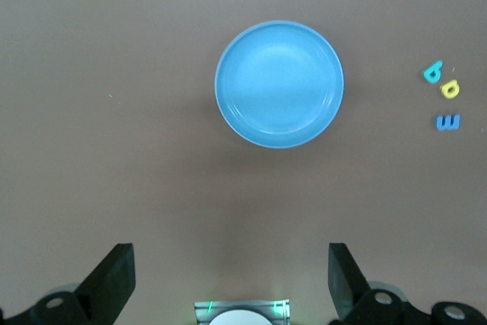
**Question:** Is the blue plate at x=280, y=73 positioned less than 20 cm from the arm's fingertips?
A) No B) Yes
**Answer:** A) No

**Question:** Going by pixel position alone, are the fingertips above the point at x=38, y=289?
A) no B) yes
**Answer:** B) yes

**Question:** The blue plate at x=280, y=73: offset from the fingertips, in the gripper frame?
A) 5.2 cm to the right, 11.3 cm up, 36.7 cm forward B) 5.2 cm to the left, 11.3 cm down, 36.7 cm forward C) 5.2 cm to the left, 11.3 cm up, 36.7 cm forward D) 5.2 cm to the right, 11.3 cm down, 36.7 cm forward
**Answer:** A) 5.2 cm to the right, 11.3 cm up, 36.7 cm forward

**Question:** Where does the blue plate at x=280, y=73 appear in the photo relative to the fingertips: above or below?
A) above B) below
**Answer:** A) above

